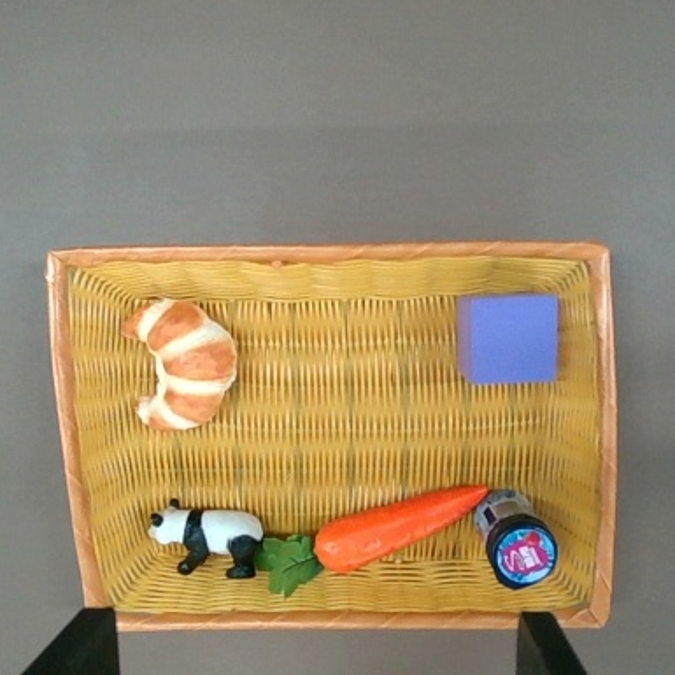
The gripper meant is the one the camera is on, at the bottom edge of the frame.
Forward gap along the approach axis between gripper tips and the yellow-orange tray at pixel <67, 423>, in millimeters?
324 millimeters
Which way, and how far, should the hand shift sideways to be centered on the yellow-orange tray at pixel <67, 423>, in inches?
7.9 inches to the left
